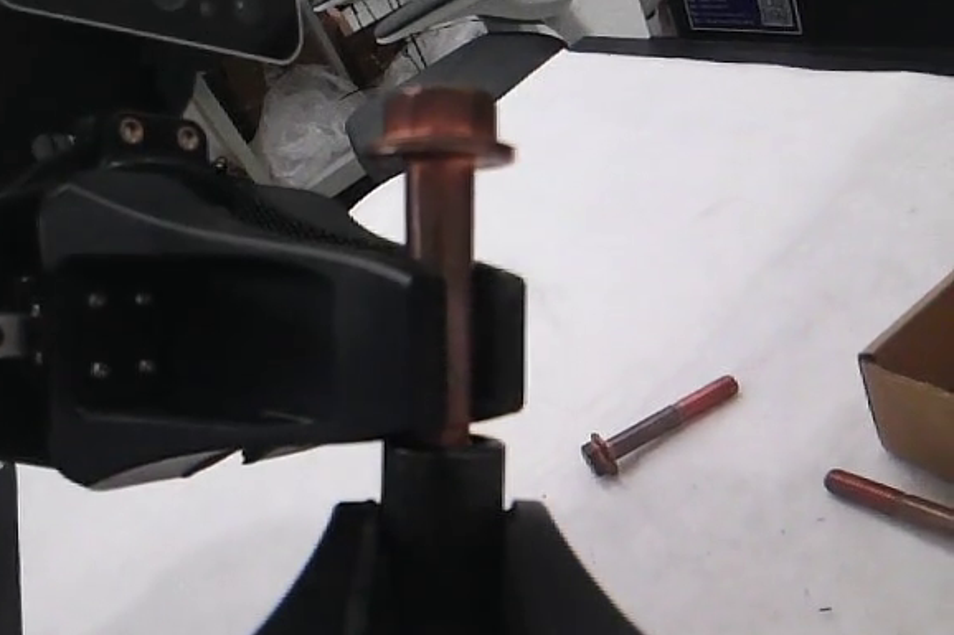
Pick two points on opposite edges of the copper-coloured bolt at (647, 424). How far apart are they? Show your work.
Real size: about 7.3 cm
Endpoints: (588, 464), (723, 376)
Size in pixels = sqrt((723 - 588)^2 + (464 - 376)^2) = 161 px
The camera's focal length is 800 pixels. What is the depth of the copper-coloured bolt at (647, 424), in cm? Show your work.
Distance = focal length * real size / size in pixels = 800 * 7.3 / 161 = 36.3 cm
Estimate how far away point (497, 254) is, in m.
0.555
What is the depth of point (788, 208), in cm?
44.6
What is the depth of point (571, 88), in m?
0.718
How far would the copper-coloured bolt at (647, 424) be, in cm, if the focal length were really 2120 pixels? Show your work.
Distance = focal length * real size / size in pixels = 2120 * 7.3 / 161 = 96.1 cm
